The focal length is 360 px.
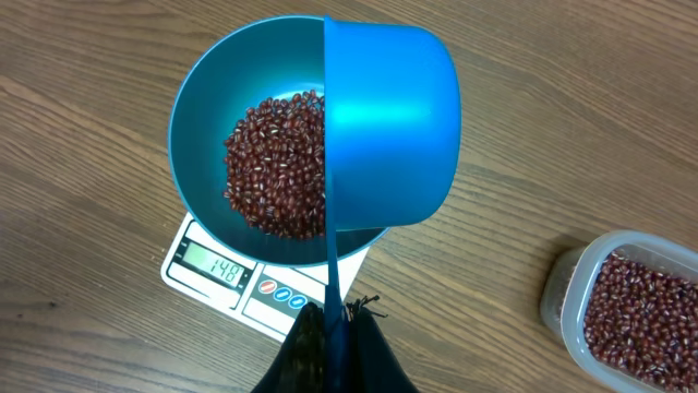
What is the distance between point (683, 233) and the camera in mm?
345

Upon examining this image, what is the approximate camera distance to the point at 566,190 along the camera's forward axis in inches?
13.50

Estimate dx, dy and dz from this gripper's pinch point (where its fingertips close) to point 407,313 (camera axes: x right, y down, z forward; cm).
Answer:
(5.6, 7.4, 22.9)

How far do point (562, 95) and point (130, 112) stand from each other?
0.421 meters

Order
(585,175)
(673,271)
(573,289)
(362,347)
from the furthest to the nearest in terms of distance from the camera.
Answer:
(585,175) → (673,271) → (573,289) → (362,347)

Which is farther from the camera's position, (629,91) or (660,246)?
(629,91)

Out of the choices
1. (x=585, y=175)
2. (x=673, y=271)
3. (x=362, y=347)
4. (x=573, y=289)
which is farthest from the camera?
(x=585, y=175)

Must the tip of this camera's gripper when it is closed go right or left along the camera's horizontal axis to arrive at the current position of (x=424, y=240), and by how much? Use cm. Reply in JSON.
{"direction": "right", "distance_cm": 7.4}

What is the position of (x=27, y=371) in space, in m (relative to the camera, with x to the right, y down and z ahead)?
(-0.275, 0.152, 0.303)

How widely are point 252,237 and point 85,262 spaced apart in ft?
0.586

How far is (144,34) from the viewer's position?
0.338 m

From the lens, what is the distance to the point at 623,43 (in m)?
0.362

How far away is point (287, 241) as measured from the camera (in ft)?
0.861

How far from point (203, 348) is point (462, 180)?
283mm

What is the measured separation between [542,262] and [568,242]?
33 millimetres

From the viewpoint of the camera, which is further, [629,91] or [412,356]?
[629,91]

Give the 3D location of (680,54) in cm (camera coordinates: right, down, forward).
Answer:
(34.5, -14.6, 36.4)

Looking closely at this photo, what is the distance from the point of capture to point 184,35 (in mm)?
340

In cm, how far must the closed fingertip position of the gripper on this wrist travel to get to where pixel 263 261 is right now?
13.6

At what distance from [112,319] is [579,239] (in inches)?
17.26

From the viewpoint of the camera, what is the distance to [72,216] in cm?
31.7

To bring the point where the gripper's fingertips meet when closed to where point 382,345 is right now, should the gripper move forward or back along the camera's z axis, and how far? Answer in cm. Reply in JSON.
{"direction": "back", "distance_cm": 2.5}

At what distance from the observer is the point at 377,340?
0.239 ft

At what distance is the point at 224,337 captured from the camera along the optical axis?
0.314 meters

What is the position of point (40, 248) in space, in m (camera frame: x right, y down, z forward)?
(-0.273, 0.048, 0.313)

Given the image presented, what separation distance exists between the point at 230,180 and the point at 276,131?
5.3 cm
